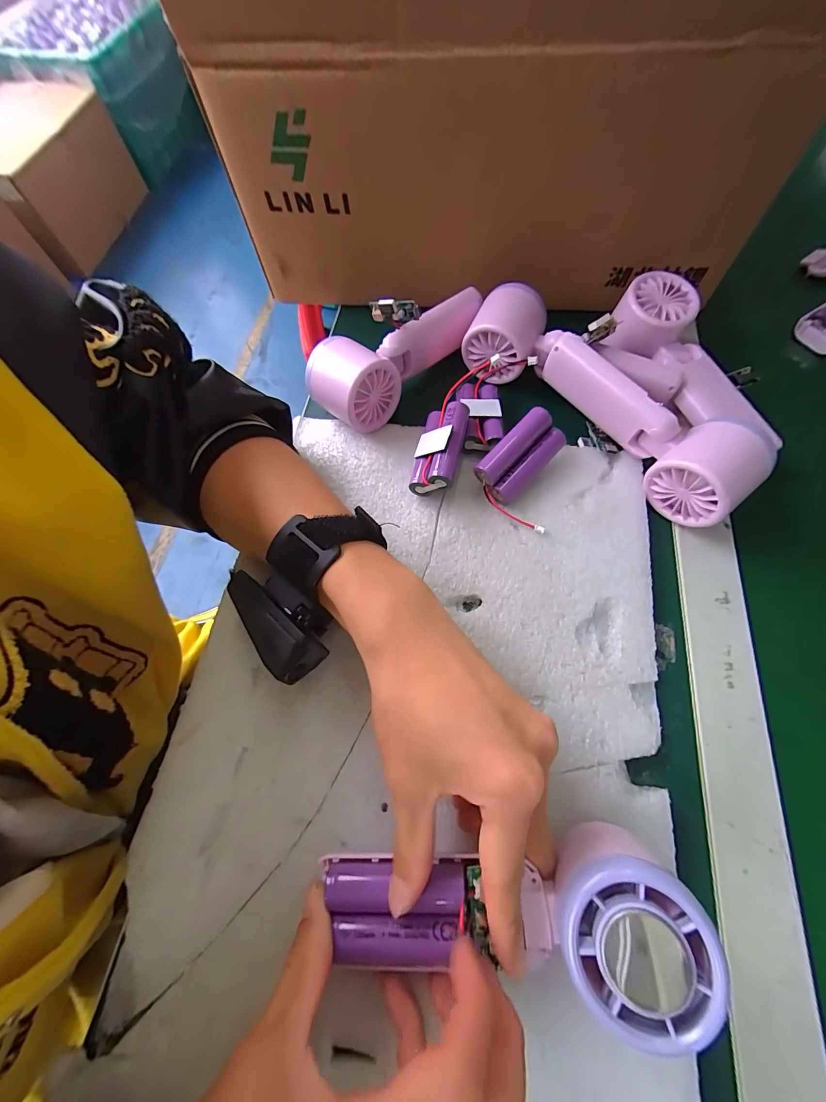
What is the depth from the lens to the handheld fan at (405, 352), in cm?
31.3
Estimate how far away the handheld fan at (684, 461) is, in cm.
27.7
